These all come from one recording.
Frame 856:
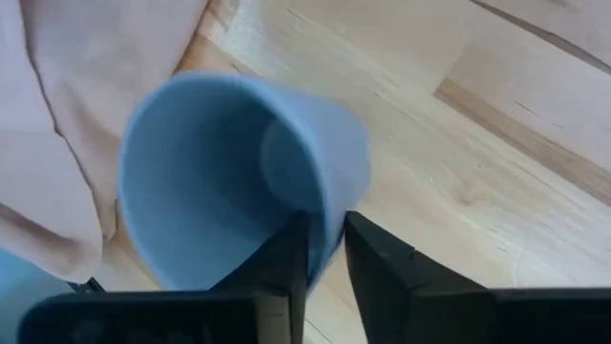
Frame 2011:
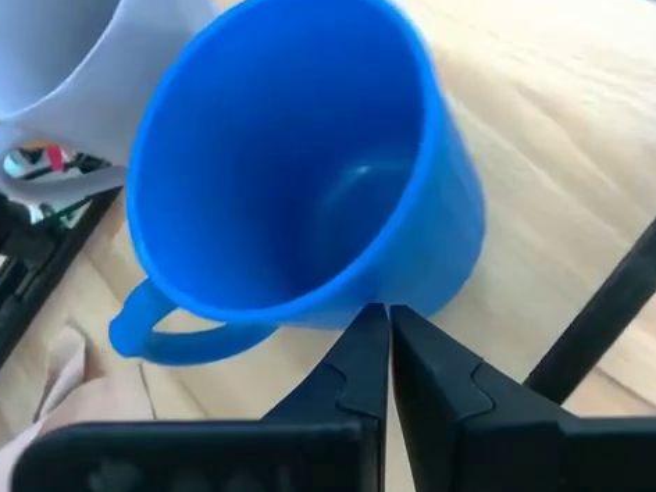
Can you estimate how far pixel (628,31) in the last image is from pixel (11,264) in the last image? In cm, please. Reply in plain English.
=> From pixel (11,264) in the last image to pixel (628,31) in the last image it is 59.2 cm.
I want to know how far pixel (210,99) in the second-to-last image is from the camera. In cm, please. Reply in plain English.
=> Pixel (210,99) in the second-to-last image lies at roughly 11.8 cm from the camera.
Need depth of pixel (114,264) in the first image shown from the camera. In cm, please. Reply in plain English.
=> In camera coordinates, pixel (114,264) in the first image shown has a depth of 30.0 cm.
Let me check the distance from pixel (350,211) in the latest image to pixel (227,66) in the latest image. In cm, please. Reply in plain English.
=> As the crow flies, pixel (350,211) in the latest image to pixel (227,66) in the latest image is 7.5 cm.
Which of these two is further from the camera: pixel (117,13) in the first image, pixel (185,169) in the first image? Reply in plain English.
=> Of pixel (117,13) in the first image and pixel (185,169) in the first image, the one sitting further away is pixel (117,13) in the first image.
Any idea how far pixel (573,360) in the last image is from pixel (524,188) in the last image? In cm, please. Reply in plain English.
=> The 3D distance between pixel (573,360) in the last image and pixel (524,188) in the last image comes to 6.8 cm.
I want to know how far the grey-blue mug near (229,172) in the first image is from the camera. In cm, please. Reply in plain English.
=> The range from the camera to the grey-blue mug near (229,172) in the first image is 15.9 cm.
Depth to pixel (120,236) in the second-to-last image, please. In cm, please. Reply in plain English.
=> Along the camera's viewing axis, pixel (120,236) in the second-to-last image is 28.6 cm out.
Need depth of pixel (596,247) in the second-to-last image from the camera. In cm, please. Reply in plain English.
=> Pixel (596,247) in the second-to-last image appears at a camera distance of 14.1 cm.
